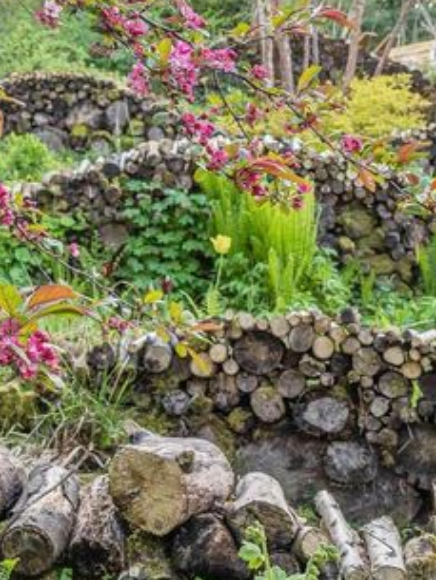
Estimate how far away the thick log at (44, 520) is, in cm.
194.9
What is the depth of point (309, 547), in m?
1.981
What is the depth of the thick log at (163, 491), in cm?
199.2
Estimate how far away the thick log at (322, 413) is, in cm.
275.2
